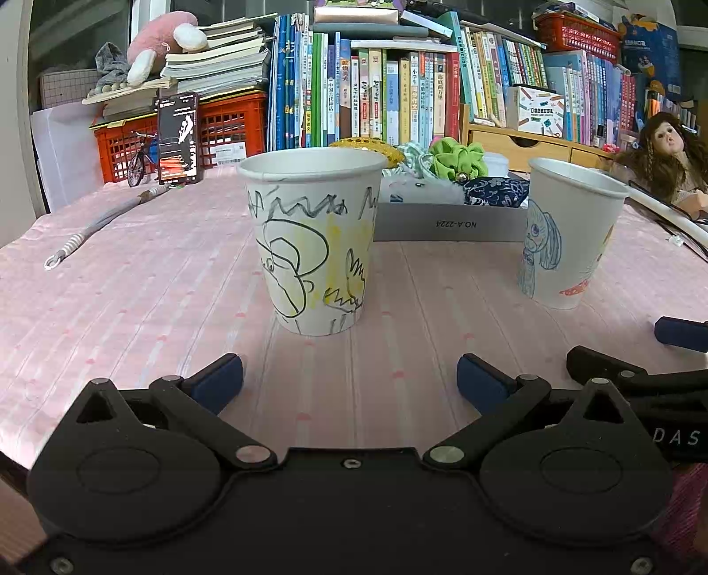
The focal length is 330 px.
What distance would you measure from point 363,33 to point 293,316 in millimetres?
574

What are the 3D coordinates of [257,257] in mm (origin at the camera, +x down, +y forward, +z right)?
(-17, 257, -75)

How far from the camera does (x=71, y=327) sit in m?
0.17

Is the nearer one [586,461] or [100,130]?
[586,461]

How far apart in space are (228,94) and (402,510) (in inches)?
23.88

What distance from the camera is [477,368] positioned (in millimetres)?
122

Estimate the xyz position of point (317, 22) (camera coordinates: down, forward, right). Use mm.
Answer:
(-480, 481, -63)

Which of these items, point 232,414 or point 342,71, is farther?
point 342,71

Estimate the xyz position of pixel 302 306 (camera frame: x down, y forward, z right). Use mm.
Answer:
(14, 169, -26)

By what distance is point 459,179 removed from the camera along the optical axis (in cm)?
33.8

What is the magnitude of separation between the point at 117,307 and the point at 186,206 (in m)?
0.22

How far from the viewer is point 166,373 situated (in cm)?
14.9

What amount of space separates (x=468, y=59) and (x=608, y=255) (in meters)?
0.51

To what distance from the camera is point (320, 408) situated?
13.8 centimetres

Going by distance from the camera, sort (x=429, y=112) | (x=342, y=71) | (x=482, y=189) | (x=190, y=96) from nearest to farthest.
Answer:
(x=482, y=189) → (x=190, y=96) → (x=342, y=71) → (x=429, y=112)

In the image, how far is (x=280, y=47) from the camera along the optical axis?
0.47 meters

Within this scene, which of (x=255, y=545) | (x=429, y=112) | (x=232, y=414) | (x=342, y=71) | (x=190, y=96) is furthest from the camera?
(x=429, y=112)

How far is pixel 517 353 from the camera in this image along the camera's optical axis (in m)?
0.16

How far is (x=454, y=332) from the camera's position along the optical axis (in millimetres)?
180

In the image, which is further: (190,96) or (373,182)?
(190,96)

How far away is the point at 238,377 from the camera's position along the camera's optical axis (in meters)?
0.14

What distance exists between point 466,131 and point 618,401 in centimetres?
60.6

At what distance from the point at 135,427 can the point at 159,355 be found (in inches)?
4.57
